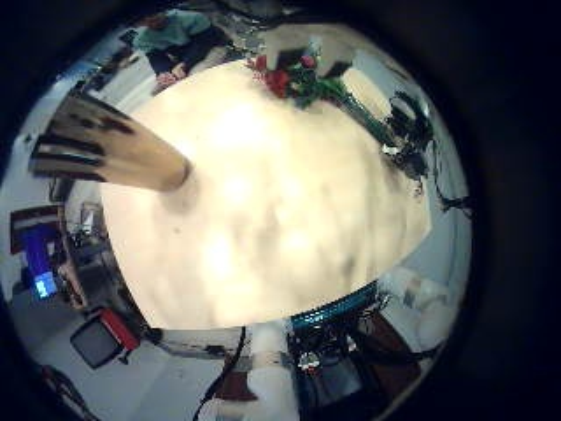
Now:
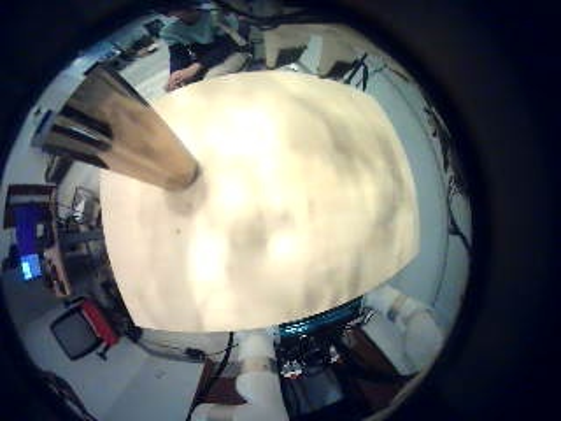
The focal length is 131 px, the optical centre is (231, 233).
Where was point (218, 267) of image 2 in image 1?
[222, 263]
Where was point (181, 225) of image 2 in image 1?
[180, 225]
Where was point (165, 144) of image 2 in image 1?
[147, 146]
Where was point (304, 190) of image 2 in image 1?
[303, 172]
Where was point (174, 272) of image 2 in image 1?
[180, 272]
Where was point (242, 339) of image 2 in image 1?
[254, 334]
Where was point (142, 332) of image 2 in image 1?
[162, 333]
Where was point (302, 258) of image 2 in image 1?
[309, 245]
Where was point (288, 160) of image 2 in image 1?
[282, 142]
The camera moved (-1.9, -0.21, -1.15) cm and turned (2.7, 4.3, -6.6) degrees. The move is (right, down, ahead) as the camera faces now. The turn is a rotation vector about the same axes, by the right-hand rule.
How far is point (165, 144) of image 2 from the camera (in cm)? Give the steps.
In image 1: (147, 146)
Lens distortion: too large to triangulate
Depth by eye ≈ 14.6 cm
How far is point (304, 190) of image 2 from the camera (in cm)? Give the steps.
In image 1: (303, 172)
Lens distortion: too large to triangulate
Depth by eye ≈ 26.1 cm
